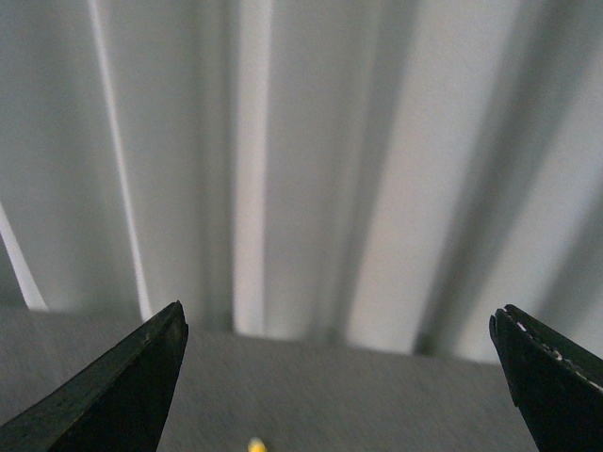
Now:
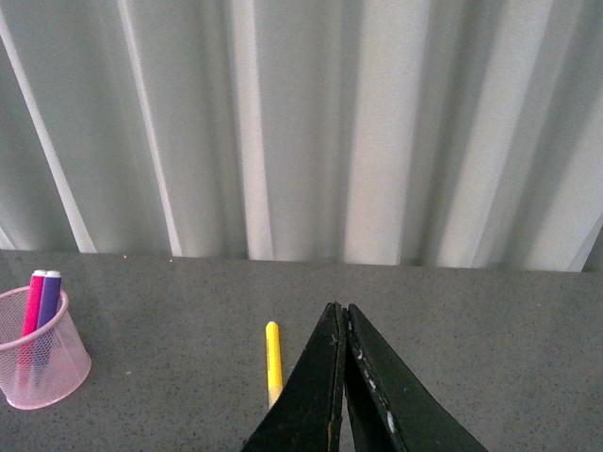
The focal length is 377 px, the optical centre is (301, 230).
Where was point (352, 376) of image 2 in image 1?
on the gripper
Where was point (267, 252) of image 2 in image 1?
[256, 323]
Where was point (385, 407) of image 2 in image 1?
on the gripper
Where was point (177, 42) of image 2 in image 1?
[166, 75]
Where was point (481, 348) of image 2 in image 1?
out of view
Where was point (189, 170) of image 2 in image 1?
[169, 227]
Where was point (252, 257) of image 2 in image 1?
[237, 329]
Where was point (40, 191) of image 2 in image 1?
out of view
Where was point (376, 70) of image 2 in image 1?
[415, 135]
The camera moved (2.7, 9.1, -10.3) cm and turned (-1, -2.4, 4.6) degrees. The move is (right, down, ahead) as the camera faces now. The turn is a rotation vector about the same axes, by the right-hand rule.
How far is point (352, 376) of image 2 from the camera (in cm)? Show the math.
In image 1: it moves with the camera, so can't triangulate
Estimated depth ≈ 8.1 cm
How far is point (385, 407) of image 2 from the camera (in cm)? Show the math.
In image 1: it moves with the camera, so can't triangulate
Estimated depth ≈ 6.3 cm
